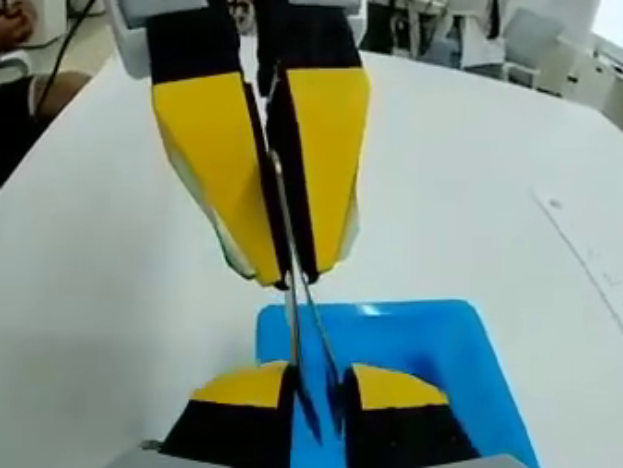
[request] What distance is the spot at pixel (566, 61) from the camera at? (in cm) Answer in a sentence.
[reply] Relative to the camera, the spot at pixel (566, 61) sits at a depth of 302.6 cm.
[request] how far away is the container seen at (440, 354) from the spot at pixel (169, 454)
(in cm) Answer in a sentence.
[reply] The straight-line distance between the spot at pixel (169, 454) and the container seen at (440, 354) is 19.8 cm.
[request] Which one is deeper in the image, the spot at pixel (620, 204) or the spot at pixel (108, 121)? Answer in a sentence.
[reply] Between the spot at pixel (620, 204) and the spot at pixel (108, 121), the one that lies farther from the camera is the spot at pixel (620, 204).
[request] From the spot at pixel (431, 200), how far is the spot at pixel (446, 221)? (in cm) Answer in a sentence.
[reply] In the real scene, the spot at pixel (431, 200) and the spot at pixel (446, 221) are separated by 3.0 cm, point to point.
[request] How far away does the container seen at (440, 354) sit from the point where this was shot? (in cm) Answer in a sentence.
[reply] The distance between the lens and the container seen at (440, 354) is 22.5 cm.
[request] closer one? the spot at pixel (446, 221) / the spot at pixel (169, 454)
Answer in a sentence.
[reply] The nearer to the camera, of the spot at pixel (446, 221) and the spot at pixel (169, 454), is the spot at pixel (169, 454).
